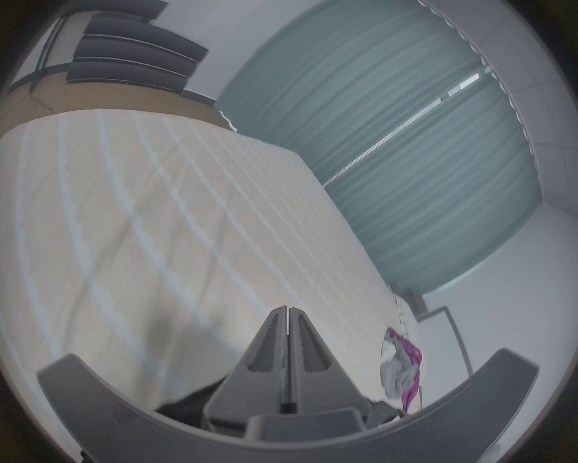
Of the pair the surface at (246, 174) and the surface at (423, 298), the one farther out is the surface at (423, 298).
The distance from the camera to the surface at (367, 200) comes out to one hundred twenty-nine centimetres.
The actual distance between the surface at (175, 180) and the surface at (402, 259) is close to one hundred eighty-two centimetres.
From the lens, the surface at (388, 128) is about one hundred three centimetres away.
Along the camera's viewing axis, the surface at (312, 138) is one hundred twenty-seven centimetres out.
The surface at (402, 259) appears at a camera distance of one hundred thirty-seven centimetres.
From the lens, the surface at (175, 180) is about twenty-two centimetres away.
